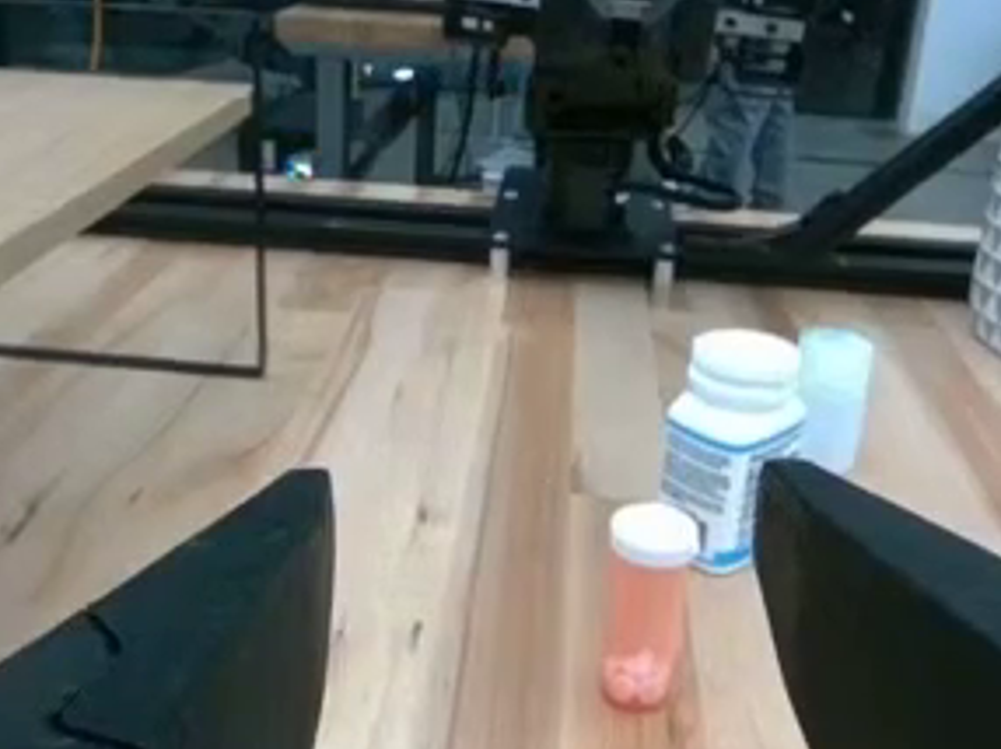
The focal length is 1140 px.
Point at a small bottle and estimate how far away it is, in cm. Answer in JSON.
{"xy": [656, 533], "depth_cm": 33.9}
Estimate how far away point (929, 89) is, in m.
3.87
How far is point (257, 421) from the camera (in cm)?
53.3
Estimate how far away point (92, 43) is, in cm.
317.5
